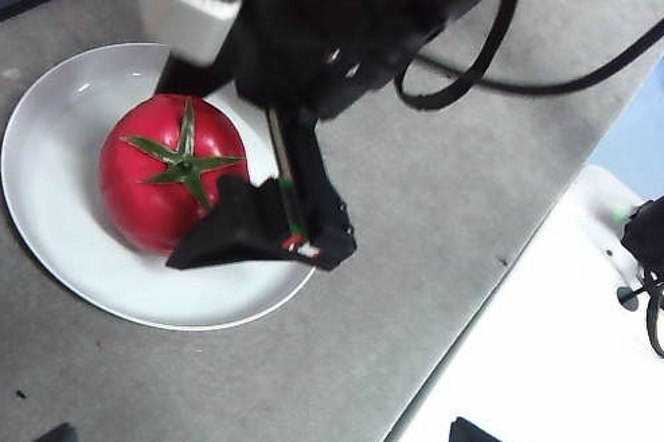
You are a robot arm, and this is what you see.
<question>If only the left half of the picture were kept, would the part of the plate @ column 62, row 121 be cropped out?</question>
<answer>no</answer>
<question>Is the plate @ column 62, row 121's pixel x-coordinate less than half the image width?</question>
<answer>yes</answer>
